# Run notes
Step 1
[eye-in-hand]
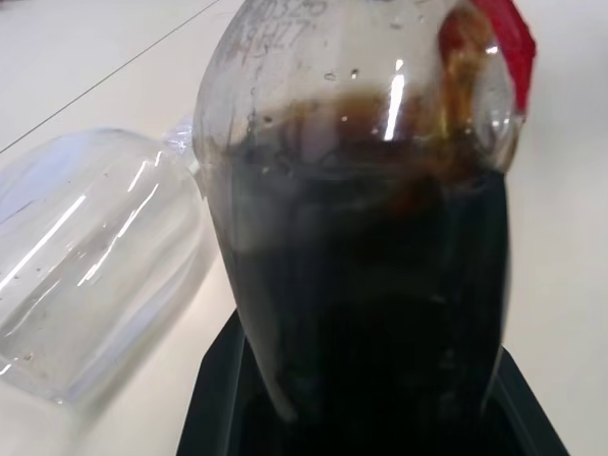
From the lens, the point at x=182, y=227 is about 17.4 centimetres away.
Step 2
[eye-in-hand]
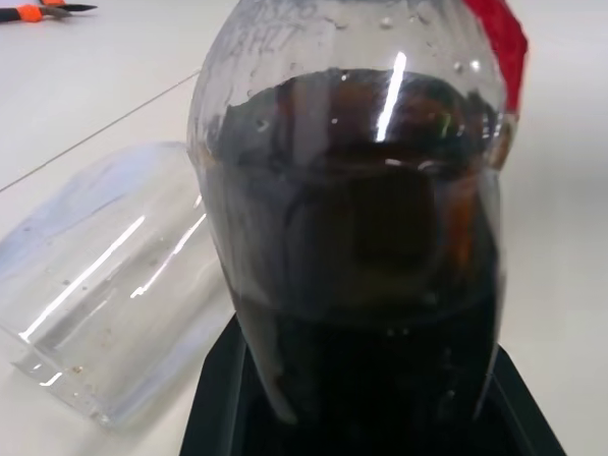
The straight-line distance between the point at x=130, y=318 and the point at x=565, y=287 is 17.7 centimetres.
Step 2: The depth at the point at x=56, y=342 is 15.0 centimetres.
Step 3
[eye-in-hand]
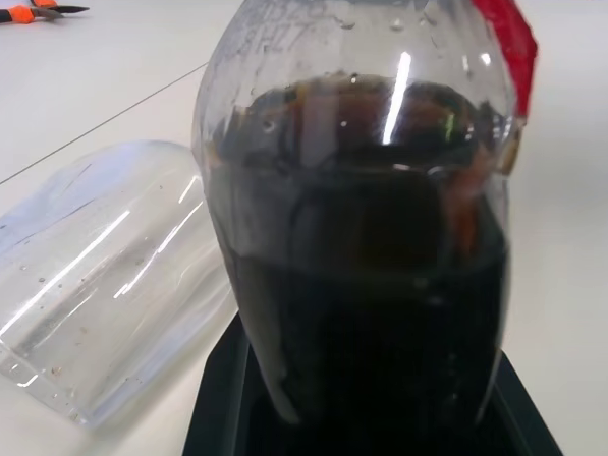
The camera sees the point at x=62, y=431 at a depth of 12.3 centimetres.
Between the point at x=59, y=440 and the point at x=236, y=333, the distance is 9.3 centimetres.
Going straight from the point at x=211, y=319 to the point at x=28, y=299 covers 6.4 centimetres.
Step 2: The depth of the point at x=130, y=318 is 15.8 centimetres.
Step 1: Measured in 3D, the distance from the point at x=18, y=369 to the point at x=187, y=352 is 5.9 centimetres.
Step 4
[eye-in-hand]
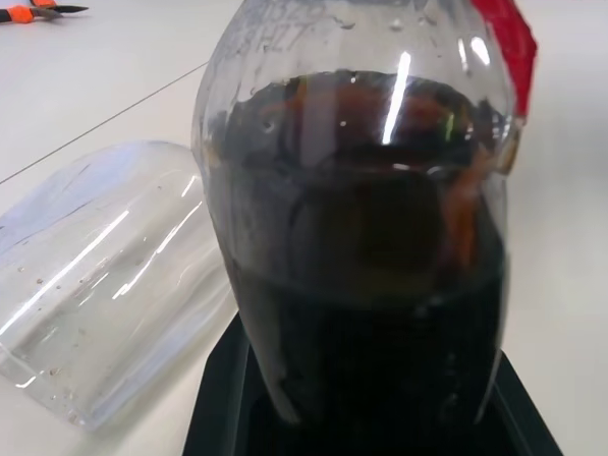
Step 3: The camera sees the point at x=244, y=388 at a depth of 6.2 centimetres.
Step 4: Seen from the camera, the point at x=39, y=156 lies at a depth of 24.9 centimetres.
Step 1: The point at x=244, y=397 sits 6.1 centimetres from the camera.
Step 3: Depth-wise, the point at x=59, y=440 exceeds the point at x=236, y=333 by 5.0 centimetres.
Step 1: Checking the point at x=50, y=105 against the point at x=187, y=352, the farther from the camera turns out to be the point at x=50, y=105.
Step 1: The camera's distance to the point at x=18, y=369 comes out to 14.0 centimetres.
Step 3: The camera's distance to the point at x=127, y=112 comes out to 29.0 centimetres.
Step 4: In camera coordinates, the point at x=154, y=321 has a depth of 14.7 centimetres.
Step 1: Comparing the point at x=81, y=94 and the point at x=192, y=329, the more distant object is the point at x=81, y=94.
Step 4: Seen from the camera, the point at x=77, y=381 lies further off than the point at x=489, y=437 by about 7.0 centimetres.
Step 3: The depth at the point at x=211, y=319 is 15.3 centimetres.
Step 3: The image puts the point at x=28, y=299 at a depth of 13.9 centimetres.
